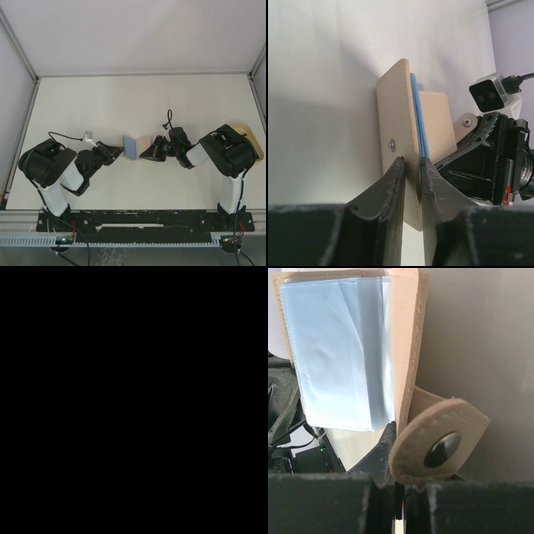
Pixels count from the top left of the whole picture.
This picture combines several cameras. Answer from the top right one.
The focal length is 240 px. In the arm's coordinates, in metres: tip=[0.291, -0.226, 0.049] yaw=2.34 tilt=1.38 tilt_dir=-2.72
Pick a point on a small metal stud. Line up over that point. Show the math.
Small metal stud: pixel (391, 145)
Spot straight below the gripper: (355, 168)
Error right in the image: about 0.006 m
Error up in the image: about 0.015 m
Image right, in the arm's axes = (cos(yaw), sin(yaw)) = (cos(2.34), sin(2.34)) = (-0.696, 0.718)
Image up, in the arm's axes = (-sin(yaw), cos(yaw)) = (-0.718, -0.696)
Move = error right * image right + error up * image up = 0.006 * (-0.696, 0.718) + 0.015 * (-0.718, -0.696) = (-0.015, -0.006) m
Target = tip + move = (0.291, -0.226) + (-0.015, -0.006) = (0.276, -0.232) m
Distance to move = sqrt((-0.015)^2 + (-0.006)^2) = 0.016 m
Lined up already (within 0.02 m)? 0.016 < 0.02, so yes
